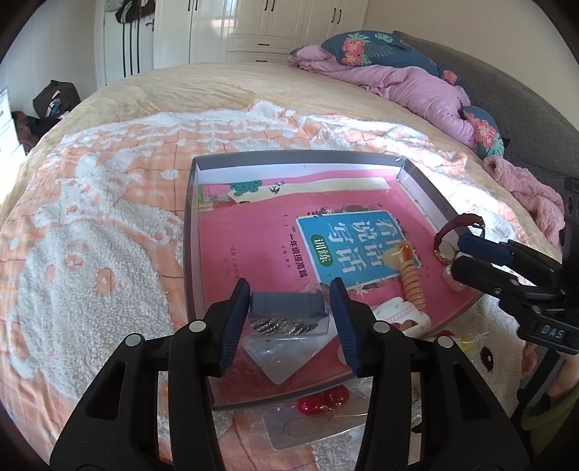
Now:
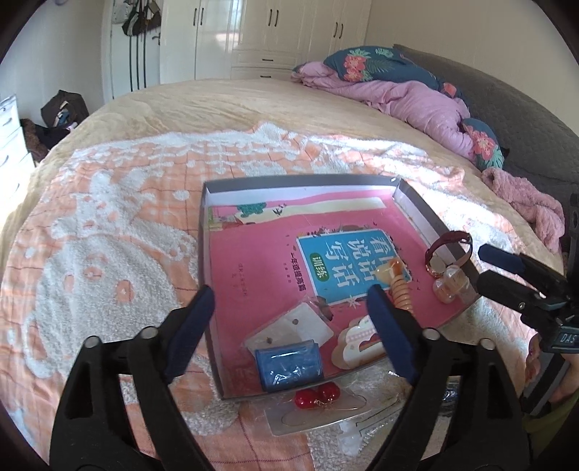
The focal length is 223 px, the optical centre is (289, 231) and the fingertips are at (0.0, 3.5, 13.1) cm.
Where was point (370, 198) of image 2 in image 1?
[374, 178]
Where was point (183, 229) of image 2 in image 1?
[170, 210]
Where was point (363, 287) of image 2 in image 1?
[371, 273]
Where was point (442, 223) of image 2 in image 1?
[450, 206]
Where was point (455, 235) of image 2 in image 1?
[466, 218]
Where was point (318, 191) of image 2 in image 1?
[318, 169]
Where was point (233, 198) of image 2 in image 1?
[225, 175]
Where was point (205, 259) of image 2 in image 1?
[192, 242]
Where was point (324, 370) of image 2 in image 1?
[329, 368]
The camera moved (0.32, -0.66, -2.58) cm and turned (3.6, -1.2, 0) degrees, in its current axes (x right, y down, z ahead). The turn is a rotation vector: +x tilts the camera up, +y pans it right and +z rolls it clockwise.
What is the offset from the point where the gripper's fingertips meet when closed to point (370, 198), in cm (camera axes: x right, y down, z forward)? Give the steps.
Match in image 1: (374, 178)
Lens distortion: small
With the camera's turn undone = (374, 178) rotated by (-3.6, 1.2, 0) degrees = (378, 192)
Shift in x = 378 - 370 = 8 px, too small to triangulate
Estimated depth ≈ 33.2 cm
Right of the camera ≈ 12.8 cm
Down from the camera ≈ -5.2 cm
Offset = (right, down, depth) - fingertips = (12.8, -5.2, 33.2) - (0.0, 3.5, 13.1) = (12.8, -8.7, 20.1) cm
Between the fingers? no
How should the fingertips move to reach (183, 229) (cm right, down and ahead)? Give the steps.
Match in image 1: (170, 210)
Lens distortion: too large to triangulate
Estimated depth ≈ 24.1 cm
Right of the camera ≈ -12.4 cm
Down from the camera ≈ -0.2 cm
Offset = (right, down, depth) - fingertips = (-12.4, -0.2, 24.1) - (0.0, 3.5, 13.1) = (-12.4, -3.7, 11.0) cm
Between the fingers? no
